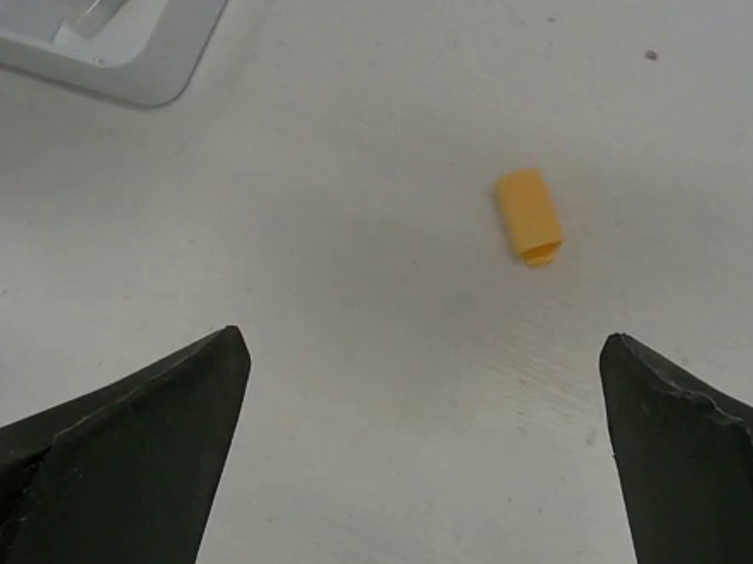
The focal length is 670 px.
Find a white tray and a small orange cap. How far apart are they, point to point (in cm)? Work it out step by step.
White tray: at (152, 82), depth ≈ 34.3 cm
Small orange cap: at (527, 217), depth ≈ 31.2 cm
Difference across the image ≈ 20.3 cm
Depth difference = 34.3 - 31.2 = 3.1 cm
Distance = √(difference across the image² + depth difference²) = √(20.3² + 3.1²) = 20.5 cm
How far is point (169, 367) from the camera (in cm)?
11.7
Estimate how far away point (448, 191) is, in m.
0.34
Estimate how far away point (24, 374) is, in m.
0.33
